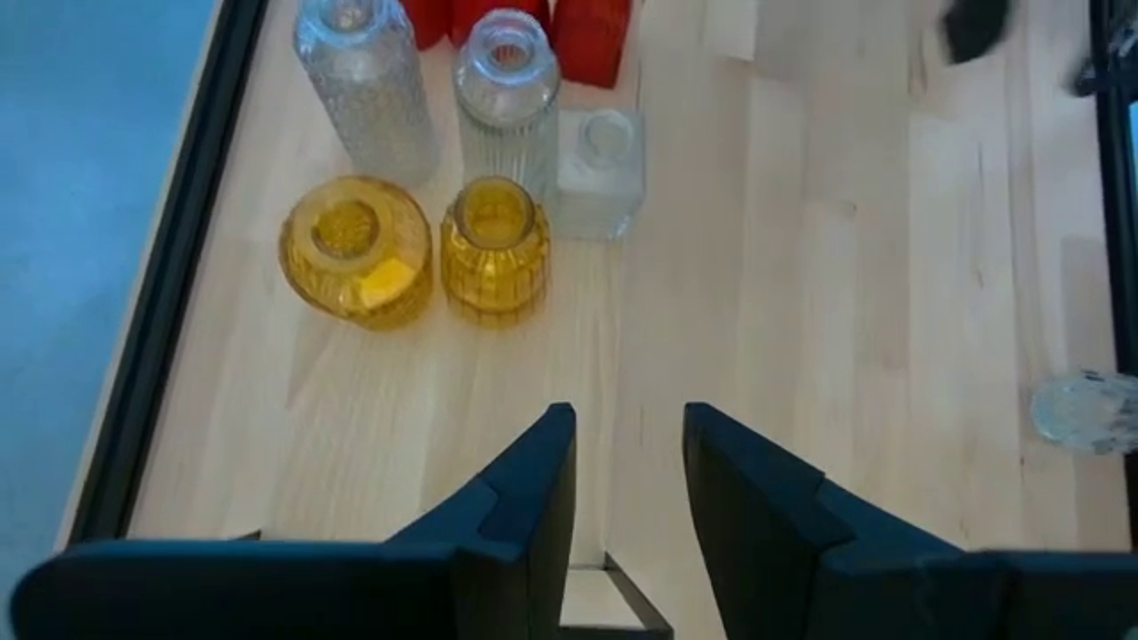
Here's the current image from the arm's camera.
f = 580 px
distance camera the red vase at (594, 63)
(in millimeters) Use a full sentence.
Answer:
From where the picture was taken, the red vase at (594, 63) is about 386 millimeters away.
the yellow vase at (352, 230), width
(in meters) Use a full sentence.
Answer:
Width-wise, the yellow vase at (352, 230) comes in at 0.067 meters.
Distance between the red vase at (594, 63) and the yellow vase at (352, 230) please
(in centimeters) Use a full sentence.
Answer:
The straight-line distance between the red vase at (594, 63) and the yellow vase at (352, 230) is 21.6 centimeters.
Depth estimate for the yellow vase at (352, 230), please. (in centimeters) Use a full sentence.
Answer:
From the viewpoint of this photo, the yellow vase at (352, 230) is 26.0 centimeters away.
